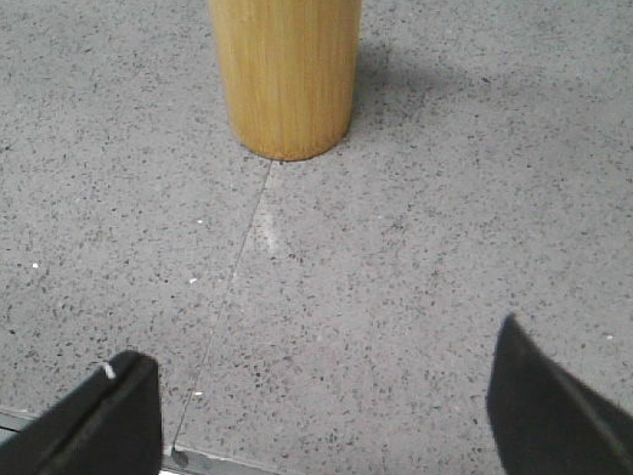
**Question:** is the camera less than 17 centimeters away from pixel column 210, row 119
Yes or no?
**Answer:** No.

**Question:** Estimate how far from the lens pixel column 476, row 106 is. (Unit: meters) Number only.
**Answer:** 0.396

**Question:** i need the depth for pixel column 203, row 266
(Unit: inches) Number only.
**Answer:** 13.2

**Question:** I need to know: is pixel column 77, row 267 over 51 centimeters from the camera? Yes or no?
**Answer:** No.

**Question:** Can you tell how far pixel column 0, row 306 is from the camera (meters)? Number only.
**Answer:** 0.322

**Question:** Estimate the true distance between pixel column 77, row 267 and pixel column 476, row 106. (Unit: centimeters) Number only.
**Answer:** 26.8

